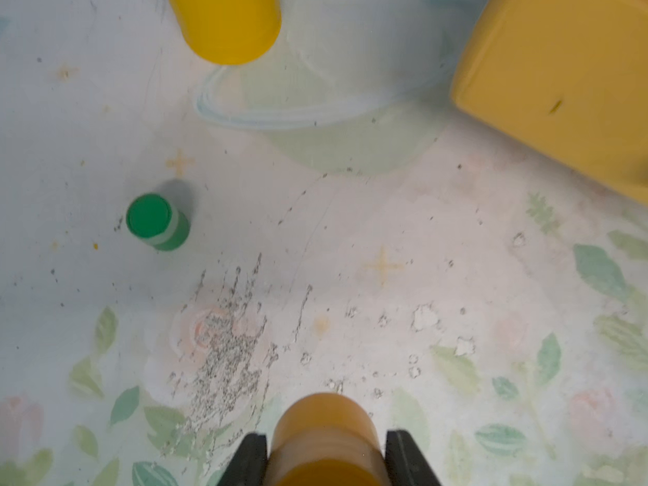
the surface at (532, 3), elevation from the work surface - 16.2 cm
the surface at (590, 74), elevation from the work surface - 14.8 cm
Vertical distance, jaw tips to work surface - 16.4 cm
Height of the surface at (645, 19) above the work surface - 17.3 cm
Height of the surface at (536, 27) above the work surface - 15.5 cm
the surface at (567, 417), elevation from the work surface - 0.0 cm
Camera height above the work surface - 26.9 cm
